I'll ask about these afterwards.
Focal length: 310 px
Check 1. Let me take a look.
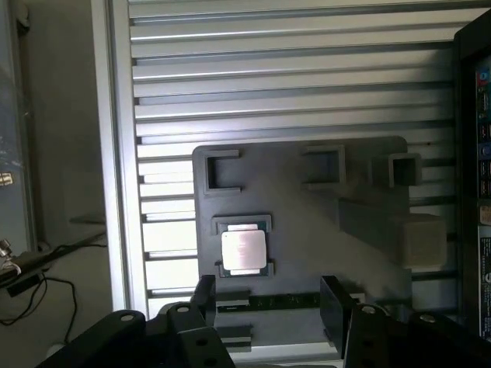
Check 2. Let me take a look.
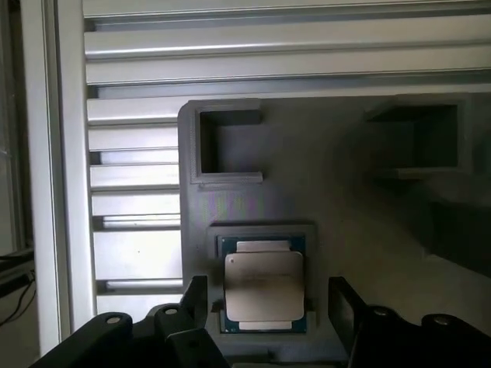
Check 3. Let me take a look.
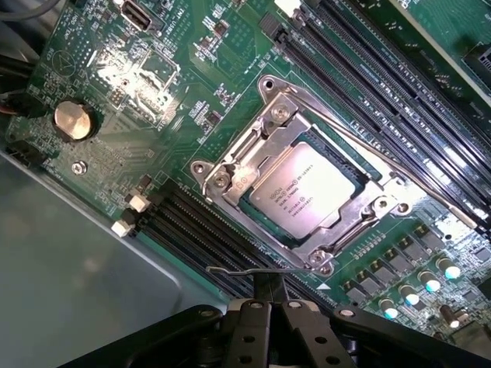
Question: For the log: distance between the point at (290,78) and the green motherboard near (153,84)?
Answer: 0.068 m.

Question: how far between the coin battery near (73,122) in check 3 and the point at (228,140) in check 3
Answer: 0.082 m.

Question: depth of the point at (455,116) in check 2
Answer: 0.136 m.

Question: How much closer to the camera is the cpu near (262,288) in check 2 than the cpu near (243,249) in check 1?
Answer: 0.128 m.

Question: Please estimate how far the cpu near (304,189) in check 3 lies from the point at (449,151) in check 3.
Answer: 0.072 m.

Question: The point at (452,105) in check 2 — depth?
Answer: 0.136 m.

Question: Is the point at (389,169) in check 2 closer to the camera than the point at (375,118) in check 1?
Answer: Yes.

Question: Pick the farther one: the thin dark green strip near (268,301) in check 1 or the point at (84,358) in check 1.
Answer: The thin dark green strip near (268,301) in check 1.

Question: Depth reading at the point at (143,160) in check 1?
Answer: 0.308 m.

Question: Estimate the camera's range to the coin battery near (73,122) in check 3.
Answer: 0.160 m.

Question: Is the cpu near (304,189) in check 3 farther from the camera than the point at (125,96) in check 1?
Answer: No.

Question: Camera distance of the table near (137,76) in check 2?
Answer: 0.181 m.

